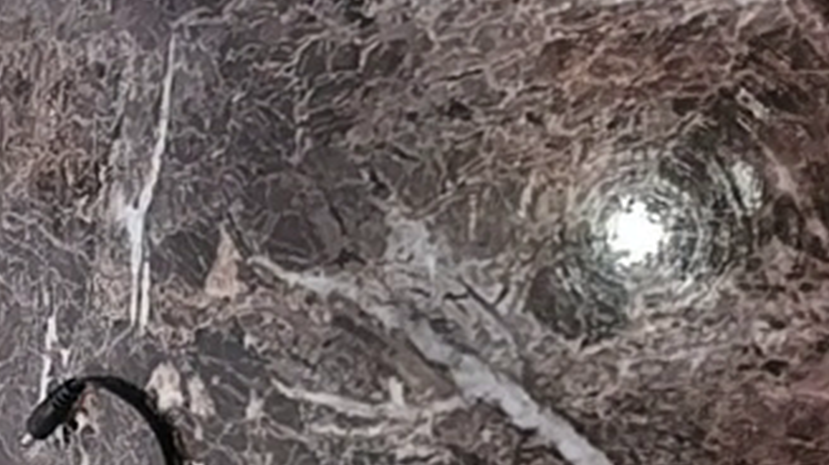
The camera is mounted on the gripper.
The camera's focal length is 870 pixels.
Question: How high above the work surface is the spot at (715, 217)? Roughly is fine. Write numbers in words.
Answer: zero centimetres

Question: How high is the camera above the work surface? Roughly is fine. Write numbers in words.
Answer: eleven centimetres

